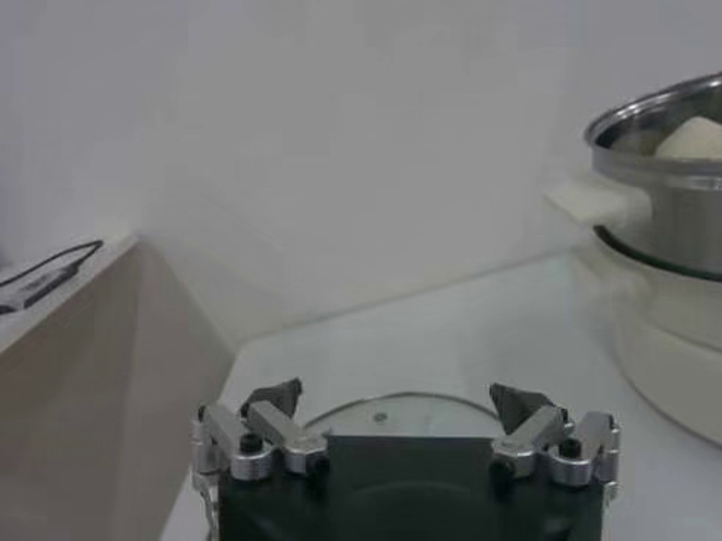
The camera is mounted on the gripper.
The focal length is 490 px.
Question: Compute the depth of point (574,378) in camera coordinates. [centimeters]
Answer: 45.3 cm

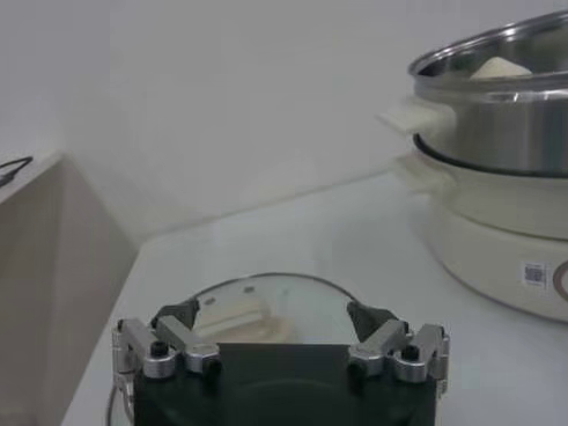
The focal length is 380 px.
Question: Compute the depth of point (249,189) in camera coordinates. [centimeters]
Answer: 70.5 cm

